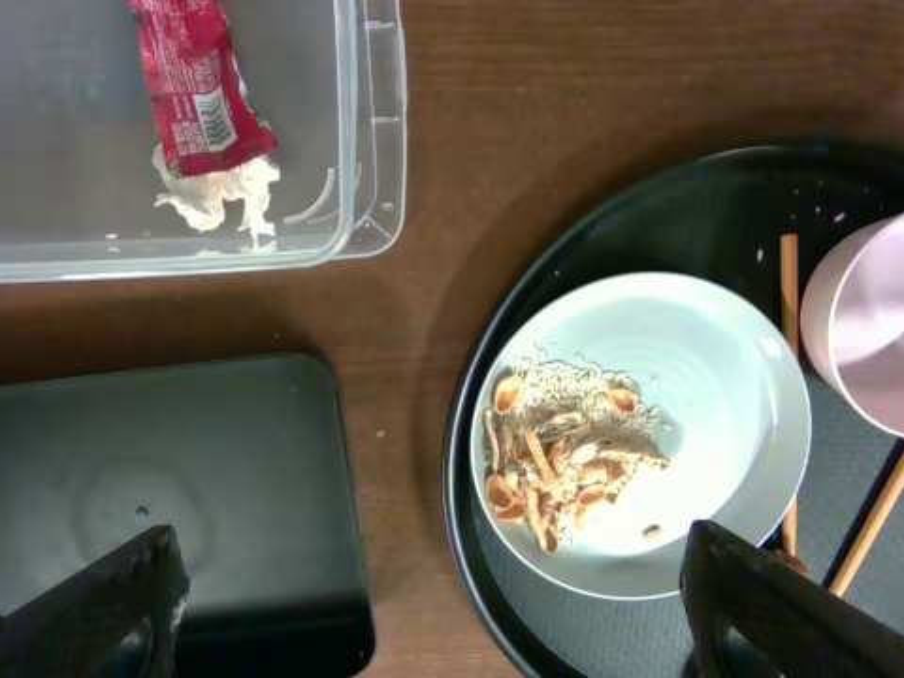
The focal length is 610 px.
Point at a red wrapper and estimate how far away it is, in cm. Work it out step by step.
Pixel: (213, 130)
Edges: (151, 92), (236, 69)
Apparent size = √((236 - 151)² + (92 - 69)²) = 88 px
True size ≈ 4.2 cm
Depth = focal length × true size / apparent size = 610 × 4.2 / 88 = 29.1 cm
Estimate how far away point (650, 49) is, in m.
0.321
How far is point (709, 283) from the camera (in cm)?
31.5
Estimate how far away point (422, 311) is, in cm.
34.2
